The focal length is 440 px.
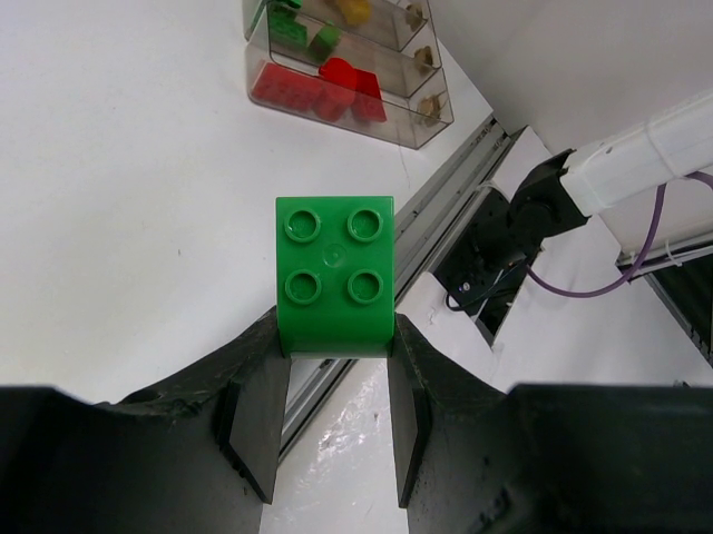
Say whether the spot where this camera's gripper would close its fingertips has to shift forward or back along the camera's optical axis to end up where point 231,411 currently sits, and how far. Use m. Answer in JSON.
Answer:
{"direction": "back", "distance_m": 0.074}

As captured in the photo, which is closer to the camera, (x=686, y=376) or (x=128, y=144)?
(x=128, y=144)

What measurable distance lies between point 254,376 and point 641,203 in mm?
785

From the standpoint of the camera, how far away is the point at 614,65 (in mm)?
602

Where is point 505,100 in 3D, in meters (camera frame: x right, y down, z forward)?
(0.245, -0.281, 0.717)

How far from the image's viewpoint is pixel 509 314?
1.818ft

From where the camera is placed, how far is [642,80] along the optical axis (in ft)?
1.955

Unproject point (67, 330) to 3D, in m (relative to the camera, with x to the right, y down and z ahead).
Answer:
(-0.194, 0.040, 0.290)

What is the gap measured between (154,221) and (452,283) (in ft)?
1.025

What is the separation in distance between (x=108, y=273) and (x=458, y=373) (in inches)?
11.90

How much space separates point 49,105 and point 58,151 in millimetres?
40

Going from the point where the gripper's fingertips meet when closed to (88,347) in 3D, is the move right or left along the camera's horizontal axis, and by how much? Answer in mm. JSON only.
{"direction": "left", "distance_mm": 176}

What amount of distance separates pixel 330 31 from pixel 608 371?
59.4 centimetres

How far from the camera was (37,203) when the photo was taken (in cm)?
30.4

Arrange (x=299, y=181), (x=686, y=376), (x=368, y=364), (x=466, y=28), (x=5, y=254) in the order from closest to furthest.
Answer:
1. (x=5, y=254)
2. (x=368, y=364)
3. (x=299, y=181)
4. (x=466, y=28)
5. (x=686, y=376)

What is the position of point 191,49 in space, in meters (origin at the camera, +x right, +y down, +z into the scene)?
(-0.159, -0.213, 0.417)

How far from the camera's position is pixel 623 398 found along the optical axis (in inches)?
1.32

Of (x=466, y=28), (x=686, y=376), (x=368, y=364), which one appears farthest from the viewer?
(x=686, y=376)

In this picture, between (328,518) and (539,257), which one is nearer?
(328,518)

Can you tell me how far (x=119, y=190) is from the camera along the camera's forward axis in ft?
1.109

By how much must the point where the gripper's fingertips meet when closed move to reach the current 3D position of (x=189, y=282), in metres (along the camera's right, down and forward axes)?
(-0.126, -0.008, 0.196)

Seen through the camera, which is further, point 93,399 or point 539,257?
point 539,257

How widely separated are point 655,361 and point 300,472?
2.177 feet

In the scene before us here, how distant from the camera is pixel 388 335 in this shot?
0.117m

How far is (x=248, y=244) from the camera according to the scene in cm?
38.4

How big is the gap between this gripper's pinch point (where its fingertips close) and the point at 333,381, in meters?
0.258

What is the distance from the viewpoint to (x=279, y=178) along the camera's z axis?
0.423m
